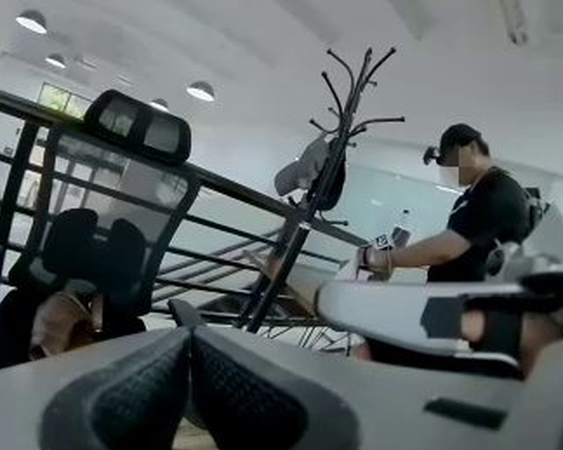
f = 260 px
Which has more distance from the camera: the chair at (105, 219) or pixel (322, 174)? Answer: Pixel (322, 174)
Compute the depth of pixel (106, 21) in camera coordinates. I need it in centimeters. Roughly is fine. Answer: 296 cm
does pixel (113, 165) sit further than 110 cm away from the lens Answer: No
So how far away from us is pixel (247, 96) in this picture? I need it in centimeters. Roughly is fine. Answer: 440 cm
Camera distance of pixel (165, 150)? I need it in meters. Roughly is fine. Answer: 0.75 m
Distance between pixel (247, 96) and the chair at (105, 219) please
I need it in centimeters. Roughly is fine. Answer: 438 cm
